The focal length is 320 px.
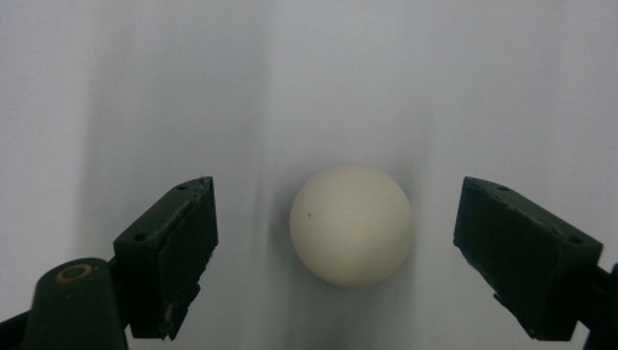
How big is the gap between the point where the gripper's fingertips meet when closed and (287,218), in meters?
0.027

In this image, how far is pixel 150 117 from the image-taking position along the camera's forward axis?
5.17 inches

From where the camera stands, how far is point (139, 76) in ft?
0.433

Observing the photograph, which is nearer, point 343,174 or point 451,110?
point 343,174

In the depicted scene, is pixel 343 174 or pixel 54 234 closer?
pixel 343 174

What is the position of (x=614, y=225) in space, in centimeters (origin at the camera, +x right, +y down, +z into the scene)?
(11.9, 2.0, 12.2)

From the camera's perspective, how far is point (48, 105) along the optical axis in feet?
0.440

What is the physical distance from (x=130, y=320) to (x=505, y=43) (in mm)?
153

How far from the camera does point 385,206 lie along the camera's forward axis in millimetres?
93

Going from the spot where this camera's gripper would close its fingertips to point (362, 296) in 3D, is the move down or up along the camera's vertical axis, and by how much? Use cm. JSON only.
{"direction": "down", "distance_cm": 4.2}

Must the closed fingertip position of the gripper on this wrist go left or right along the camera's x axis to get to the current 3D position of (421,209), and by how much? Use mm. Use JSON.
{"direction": "right", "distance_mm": 35}

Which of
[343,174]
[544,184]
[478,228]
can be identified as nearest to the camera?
[478,228]

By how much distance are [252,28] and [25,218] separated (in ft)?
0.413

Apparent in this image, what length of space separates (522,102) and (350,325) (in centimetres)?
11.2

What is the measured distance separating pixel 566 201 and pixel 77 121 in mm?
202

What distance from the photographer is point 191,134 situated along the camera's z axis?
0.428 feet

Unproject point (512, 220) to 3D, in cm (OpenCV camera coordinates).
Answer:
(4.5, 1.0, 7.0)

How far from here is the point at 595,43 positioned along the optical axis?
0.123m

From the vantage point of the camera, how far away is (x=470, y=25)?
125 mm

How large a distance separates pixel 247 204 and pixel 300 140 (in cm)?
3.4

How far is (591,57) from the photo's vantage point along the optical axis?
12.3 centimetres

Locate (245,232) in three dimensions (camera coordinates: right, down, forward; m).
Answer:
(-0.025, 0.024, 0.129)

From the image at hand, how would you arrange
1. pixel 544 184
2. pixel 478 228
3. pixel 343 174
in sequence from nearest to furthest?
pixel 478 228 → pixel 343 174 → pixel 544 184

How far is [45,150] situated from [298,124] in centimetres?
10.9

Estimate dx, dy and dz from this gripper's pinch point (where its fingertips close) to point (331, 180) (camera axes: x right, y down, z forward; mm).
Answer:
(-3, -5, -14)

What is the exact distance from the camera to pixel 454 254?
12.4 centimetres

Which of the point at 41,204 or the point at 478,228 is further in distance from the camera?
the point at 41,204
